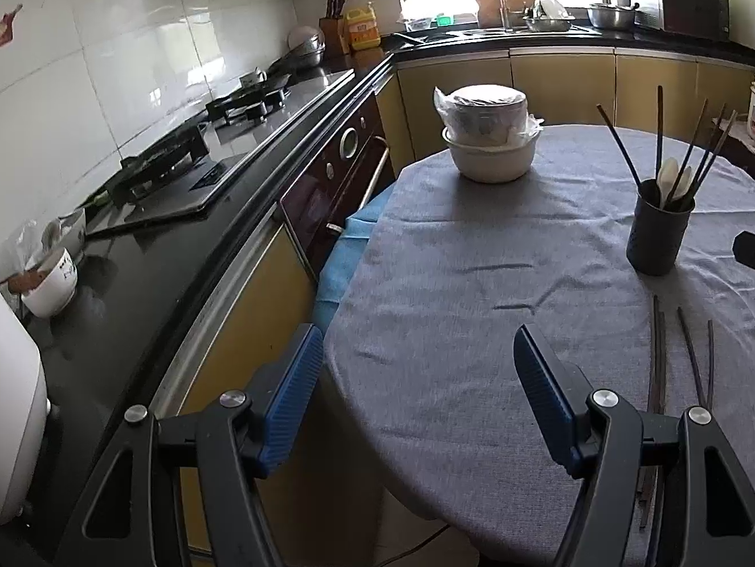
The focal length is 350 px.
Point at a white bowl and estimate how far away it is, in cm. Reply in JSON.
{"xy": [493, 165], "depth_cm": 58.3}
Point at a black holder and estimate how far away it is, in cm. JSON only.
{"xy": [654, 240], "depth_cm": 35.4}
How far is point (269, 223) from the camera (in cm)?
42.6
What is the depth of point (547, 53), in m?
1.085
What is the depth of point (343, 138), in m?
0.666
